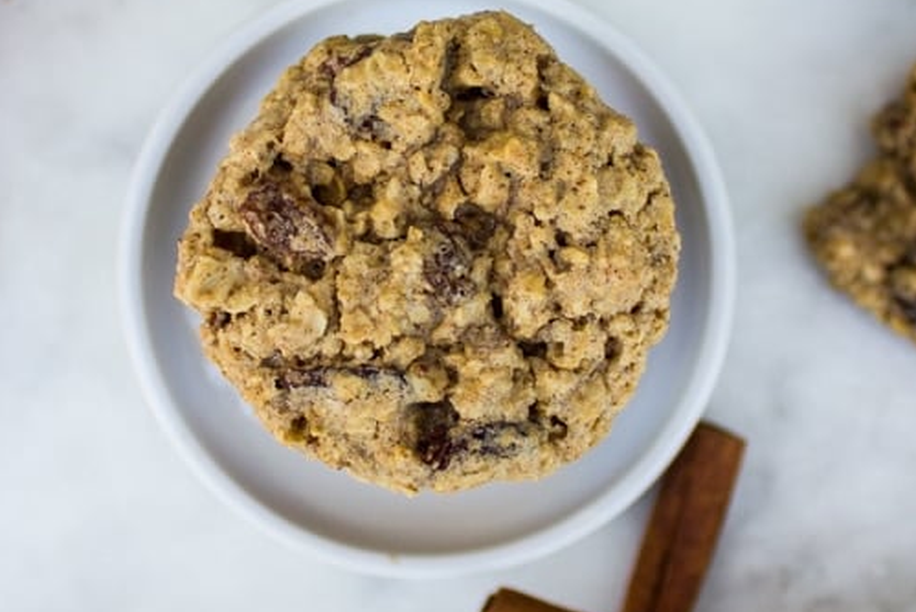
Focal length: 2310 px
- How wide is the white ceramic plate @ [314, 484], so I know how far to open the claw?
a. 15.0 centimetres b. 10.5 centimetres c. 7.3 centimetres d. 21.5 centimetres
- b
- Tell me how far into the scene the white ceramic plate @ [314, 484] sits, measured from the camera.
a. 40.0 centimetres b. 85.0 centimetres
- a
